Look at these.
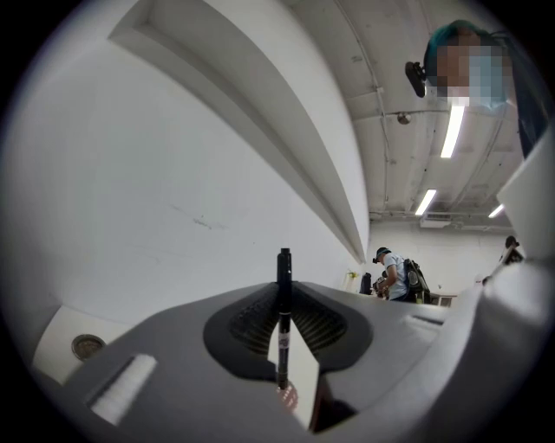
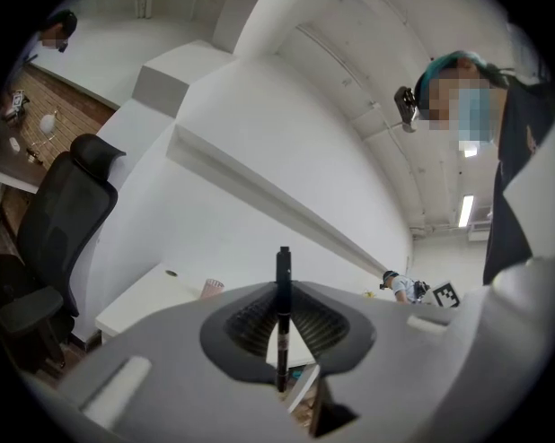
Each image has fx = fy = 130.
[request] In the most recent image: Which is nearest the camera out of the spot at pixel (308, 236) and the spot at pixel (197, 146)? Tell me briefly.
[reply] The spot at pixel (197, 146).
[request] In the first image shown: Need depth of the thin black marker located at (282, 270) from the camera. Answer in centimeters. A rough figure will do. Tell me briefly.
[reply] 11 cm or so.
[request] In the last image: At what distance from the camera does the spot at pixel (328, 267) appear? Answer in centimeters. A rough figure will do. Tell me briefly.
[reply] About 123 cm from the camera.
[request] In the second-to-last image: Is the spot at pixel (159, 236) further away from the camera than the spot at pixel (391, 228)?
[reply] No.
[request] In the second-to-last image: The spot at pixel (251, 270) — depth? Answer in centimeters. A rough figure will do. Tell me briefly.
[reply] Estimated at 42 cm.
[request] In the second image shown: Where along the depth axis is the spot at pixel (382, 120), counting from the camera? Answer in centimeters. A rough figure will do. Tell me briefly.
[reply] Maybe 124 cm.
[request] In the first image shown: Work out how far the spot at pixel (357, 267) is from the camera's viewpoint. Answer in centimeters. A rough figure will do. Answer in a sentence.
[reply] I'd say 262 cm.
